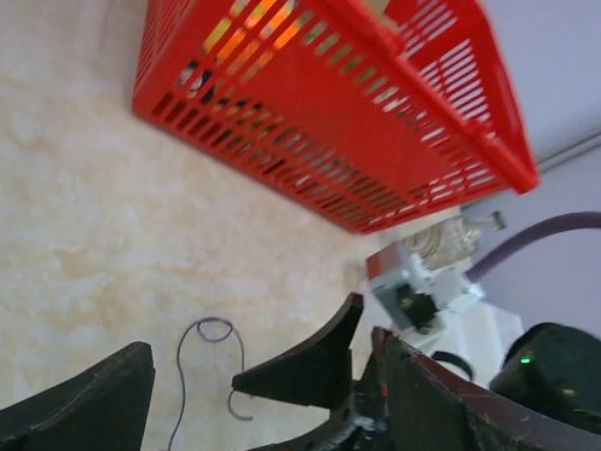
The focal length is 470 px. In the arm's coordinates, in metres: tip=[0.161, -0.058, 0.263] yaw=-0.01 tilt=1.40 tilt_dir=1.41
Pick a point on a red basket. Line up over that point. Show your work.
Red basket: at (382, 121)
Where the gripper would land: (23, 445)
Error right in the image ≈ 0.216 m
Error up in the image ≈ 0.311 m
Image right, in the arm's axes = (cos(yaw), sin(yaw)) = (cos(-0.01), sin(-0.01)) = (1.000, -0.010)
Image up, in the arm's axes = (-sin(yaw), cos(yaw)) = (0.010, 1.000)
Move = error right * image right + error up * image up = 0.216 * (1.000, -0.010) + 0.311 * (0.010, 1.000) = (0.219, 0.309) m
Goal = tip + move = (0.161, -0.058) + (0.219, 0.309) = (0.380, 0.251) m
Distance to move = sqrt(0.219^2 + 0.309^2) = 0.379 m
Lined up to begin with (within 0.02 m)? 0.379 >= 0.02, so no
